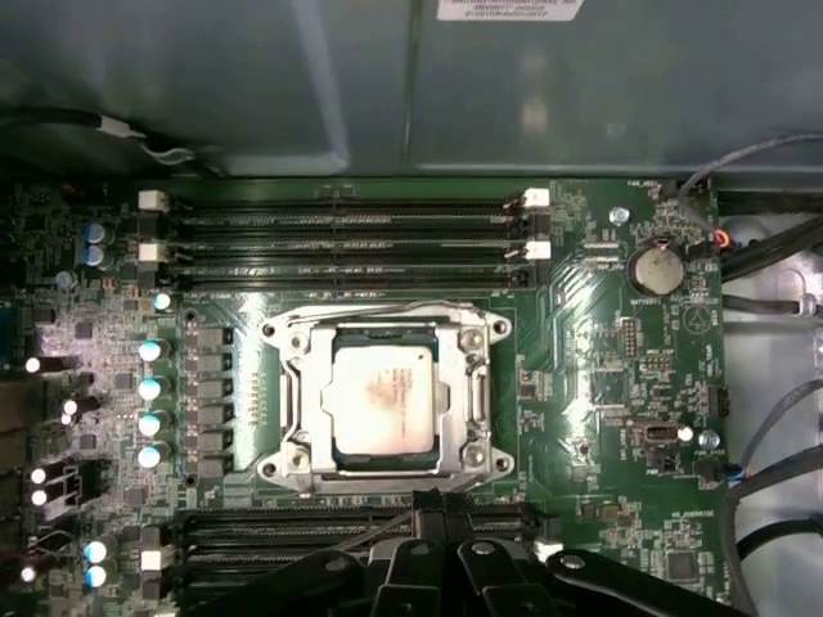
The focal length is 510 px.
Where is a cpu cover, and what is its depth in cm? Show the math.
Position in the image: (298, 402)
Endpoints: (382, 305), (388, 494)
Span in the image = √((388 − 382)² + (494 − 305)²) = 189 px
True span ≈ 7.6 cm
Depth = focal length × true span / span in the image = 510 × 7.6 / 189 = 20.5 cm
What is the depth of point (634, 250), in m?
0.214
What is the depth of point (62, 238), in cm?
20.6
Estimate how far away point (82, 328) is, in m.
0.203
